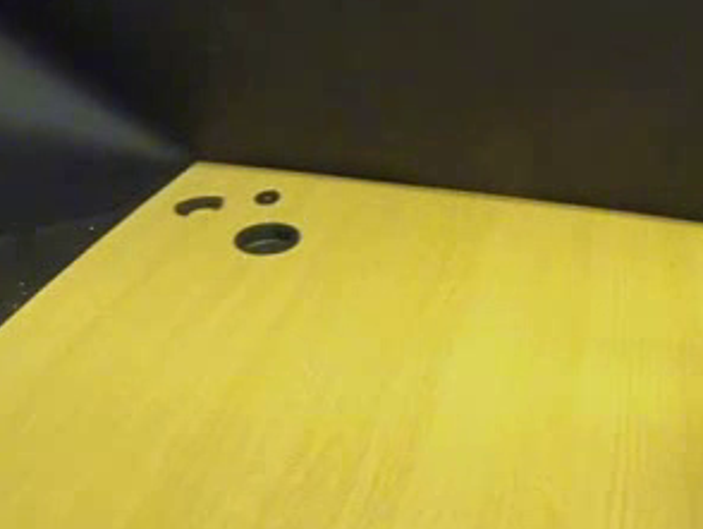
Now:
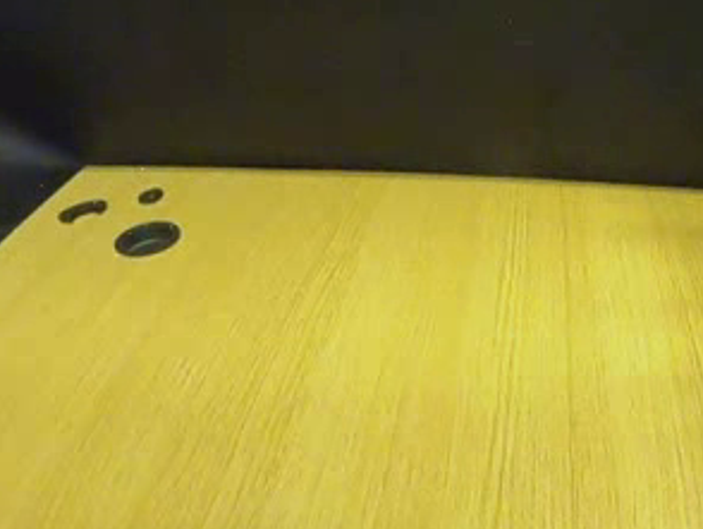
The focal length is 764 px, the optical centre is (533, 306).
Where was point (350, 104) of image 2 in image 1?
[477, 125]
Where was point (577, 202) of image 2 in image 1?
[681, 238]
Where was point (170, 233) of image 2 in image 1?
[289, 235]
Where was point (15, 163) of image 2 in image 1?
[128, 152]
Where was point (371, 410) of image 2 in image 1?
[492, 421]
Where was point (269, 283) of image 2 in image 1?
[388, 291]
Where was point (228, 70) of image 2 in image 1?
[361, 81]
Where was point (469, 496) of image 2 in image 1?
[586, 508]
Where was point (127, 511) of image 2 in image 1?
[249, 499]
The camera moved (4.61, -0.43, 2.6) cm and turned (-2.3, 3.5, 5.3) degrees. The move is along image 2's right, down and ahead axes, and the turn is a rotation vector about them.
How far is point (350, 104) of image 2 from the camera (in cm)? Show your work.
Match in image 1: (477, 125)
Lens distortion: too large to triangulate
Estimated depth ≈ 57.8 cm
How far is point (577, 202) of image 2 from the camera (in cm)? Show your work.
Match in image 1: (681, 238)
Lens distortion: too large to triangulate
Estimated depth ≈ 65.9 cm
